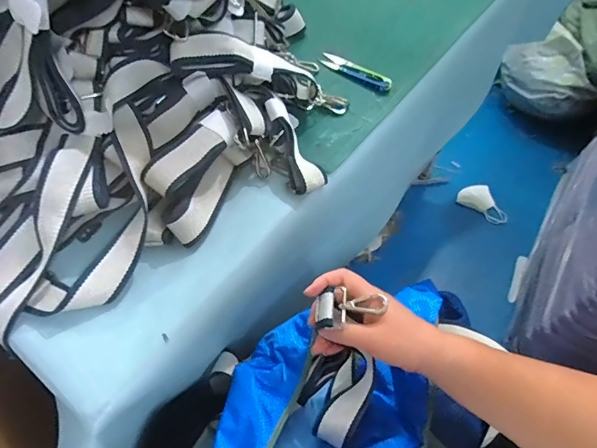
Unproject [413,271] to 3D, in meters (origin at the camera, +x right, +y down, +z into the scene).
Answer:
(0.335, 0.139, 1.196)

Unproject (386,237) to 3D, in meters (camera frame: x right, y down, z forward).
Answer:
(0.258, 0.039, 1.201)

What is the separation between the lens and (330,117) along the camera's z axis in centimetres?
52.6

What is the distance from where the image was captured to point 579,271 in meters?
0.859

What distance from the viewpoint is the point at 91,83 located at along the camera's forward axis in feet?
1.432

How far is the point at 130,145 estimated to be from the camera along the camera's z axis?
415 mm

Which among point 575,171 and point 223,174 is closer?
point 223,174

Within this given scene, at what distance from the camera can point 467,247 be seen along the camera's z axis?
124.2cm

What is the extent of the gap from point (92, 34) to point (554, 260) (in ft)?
3.480

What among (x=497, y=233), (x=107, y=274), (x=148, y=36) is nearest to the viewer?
(x=107, y=274)

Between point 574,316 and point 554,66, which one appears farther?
point 554,66

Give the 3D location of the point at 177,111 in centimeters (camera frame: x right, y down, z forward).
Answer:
(-13.3, -12.4, 45.0)

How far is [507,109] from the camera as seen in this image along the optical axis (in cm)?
152.7

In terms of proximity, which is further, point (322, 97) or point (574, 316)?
point (574, 316)

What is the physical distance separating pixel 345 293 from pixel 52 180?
30.0cm

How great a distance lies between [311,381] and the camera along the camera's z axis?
49.8cm

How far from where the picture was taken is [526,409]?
1.178 ft

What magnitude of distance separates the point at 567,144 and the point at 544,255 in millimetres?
640

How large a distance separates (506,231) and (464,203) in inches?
6.26

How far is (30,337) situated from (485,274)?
1.162 metres

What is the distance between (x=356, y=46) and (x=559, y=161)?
1181 millimetres

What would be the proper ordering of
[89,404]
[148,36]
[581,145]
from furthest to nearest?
[581,145] > [148,36] > [89,404]

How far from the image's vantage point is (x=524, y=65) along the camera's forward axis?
1397 millimetres
